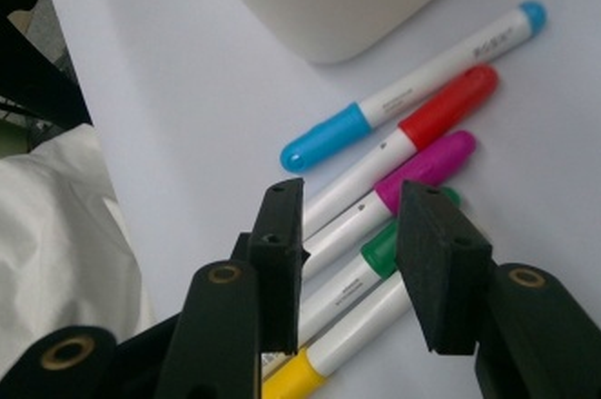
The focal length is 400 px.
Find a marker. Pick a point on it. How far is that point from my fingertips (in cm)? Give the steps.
Where the fingertips would meet: pixel (343, 204), depth ≈ 11.2 cm
Marker: pixel (500, 37), depth ≈ 17.3 cm
Ahead = object depth − fingertip depth = 17.3 − 11.2 = 6.1 cm
Right of the fingertips ≈ 7.4 cm
Down from the fingertips ≈ -7.0 cm
Straight-line distance = √(ahead² + right² + down²) = √(6.1² + 7.4² + (-7.0)²) = 11.9 cm
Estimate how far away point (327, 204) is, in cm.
18.7
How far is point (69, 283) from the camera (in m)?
0.290
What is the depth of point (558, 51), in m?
0.173
